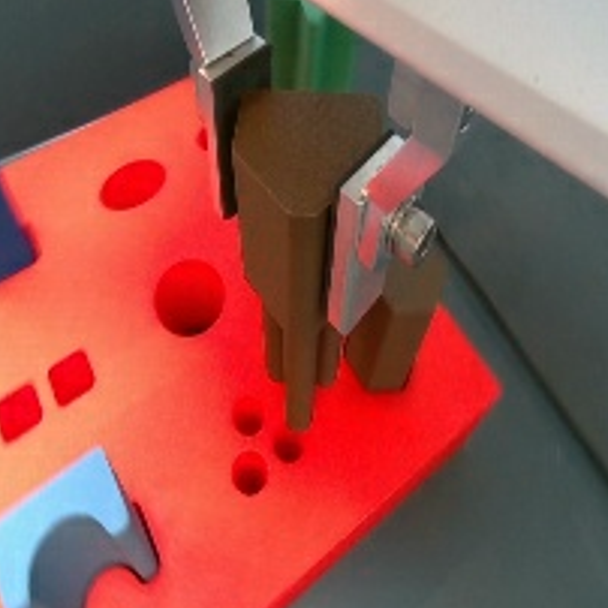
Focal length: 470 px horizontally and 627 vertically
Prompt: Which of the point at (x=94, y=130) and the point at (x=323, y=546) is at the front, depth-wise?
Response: The point at (x=323, y=546).

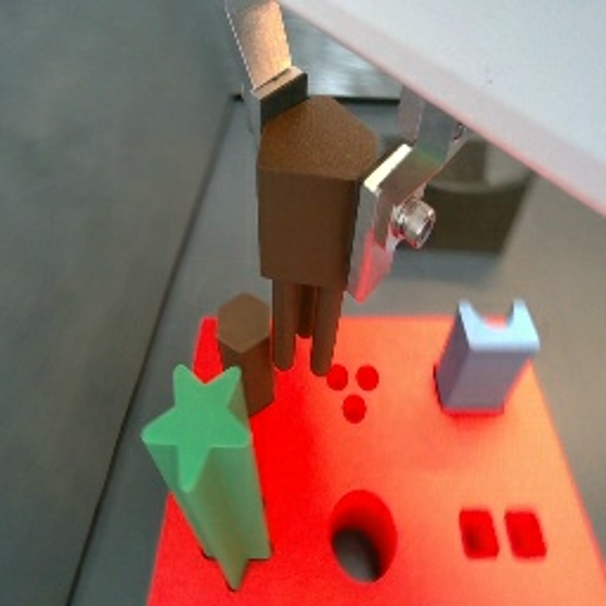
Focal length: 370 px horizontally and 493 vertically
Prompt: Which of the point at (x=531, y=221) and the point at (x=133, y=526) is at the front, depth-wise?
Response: The point at (x=133, y=526).

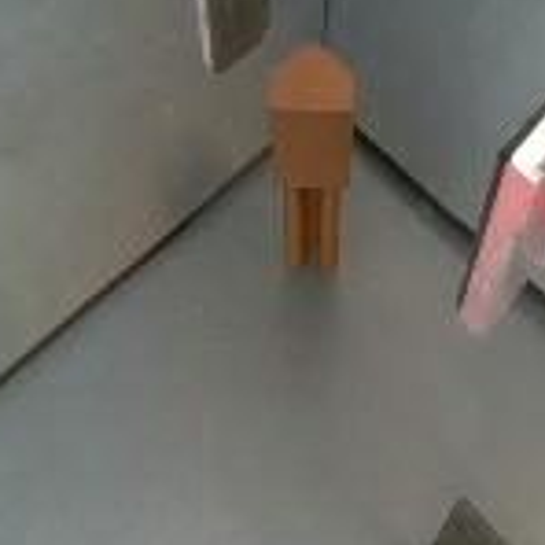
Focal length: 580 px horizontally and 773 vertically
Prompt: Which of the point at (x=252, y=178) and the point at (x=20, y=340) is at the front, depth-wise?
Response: The point at (x=20, y=340).

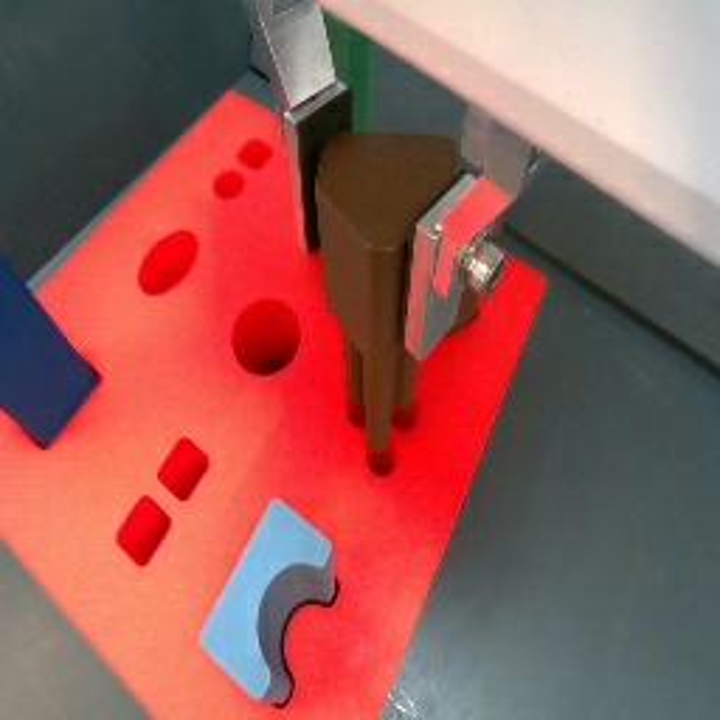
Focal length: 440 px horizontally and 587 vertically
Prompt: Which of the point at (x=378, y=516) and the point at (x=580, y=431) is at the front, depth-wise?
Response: The point at (x=378, y=516).

